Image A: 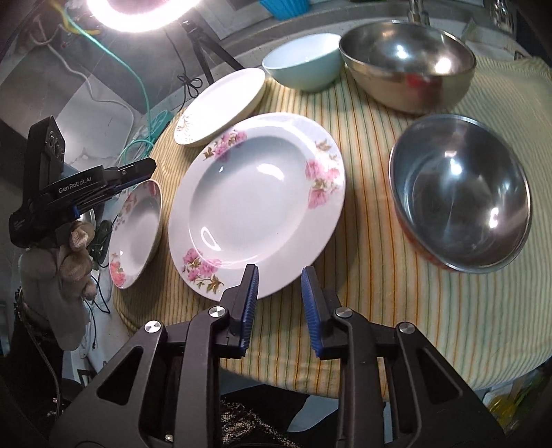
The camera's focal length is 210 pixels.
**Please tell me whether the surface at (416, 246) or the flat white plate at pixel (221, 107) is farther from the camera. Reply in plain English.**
It would be the flat white plate at pixel (221, 107).

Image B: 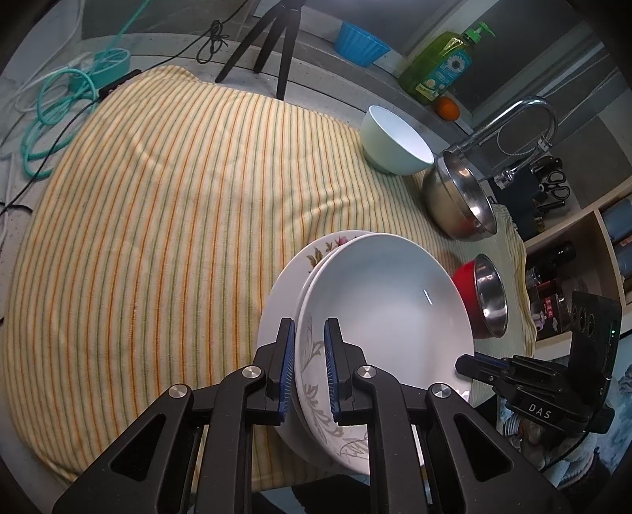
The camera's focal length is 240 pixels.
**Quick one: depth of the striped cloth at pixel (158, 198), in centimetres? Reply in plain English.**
Around 15.4cm.

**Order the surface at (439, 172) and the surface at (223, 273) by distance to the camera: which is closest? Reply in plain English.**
The surface at (223, 273) sits closer.

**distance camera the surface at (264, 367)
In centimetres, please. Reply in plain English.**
It's 8.4cm away.

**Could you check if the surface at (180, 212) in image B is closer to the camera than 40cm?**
Yes

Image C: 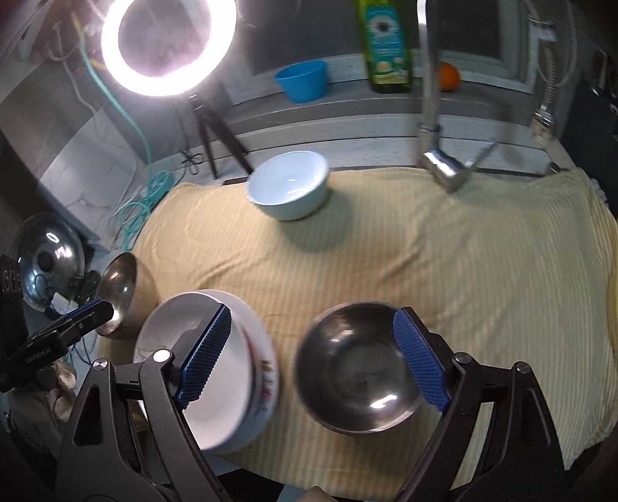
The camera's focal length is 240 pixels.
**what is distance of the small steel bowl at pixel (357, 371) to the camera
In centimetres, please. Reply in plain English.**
About 19.8cm.

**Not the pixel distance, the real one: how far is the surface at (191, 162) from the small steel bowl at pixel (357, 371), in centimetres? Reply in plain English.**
My estimate is 49.3cm.

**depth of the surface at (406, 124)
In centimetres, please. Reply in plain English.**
It's 37.4cm away.

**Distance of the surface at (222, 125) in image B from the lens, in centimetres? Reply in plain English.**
Roughly 20.6cm from the viewpoint.

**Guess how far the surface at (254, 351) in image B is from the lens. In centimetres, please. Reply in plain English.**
15.0cm from the camera.

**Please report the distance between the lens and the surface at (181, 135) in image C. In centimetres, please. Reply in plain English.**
Roughly 49.9cm from the viewpoint.

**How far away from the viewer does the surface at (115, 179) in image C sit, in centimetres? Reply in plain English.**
Its depth is about 51.2cm.

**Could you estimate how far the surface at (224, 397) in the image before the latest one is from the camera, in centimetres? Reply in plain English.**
6.3cm, roughly.

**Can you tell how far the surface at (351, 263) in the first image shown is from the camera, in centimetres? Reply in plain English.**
Its depth is about 15.1cm.

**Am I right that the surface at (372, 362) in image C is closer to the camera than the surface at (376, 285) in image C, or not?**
Yes

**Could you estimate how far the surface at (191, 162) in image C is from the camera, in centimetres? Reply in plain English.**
It's 44.9cm away.

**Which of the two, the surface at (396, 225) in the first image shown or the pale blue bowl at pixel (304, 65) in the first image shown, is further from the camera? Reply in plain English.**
The pale blue bowl at pixel (304, 65) in the first image shown, I'd say.

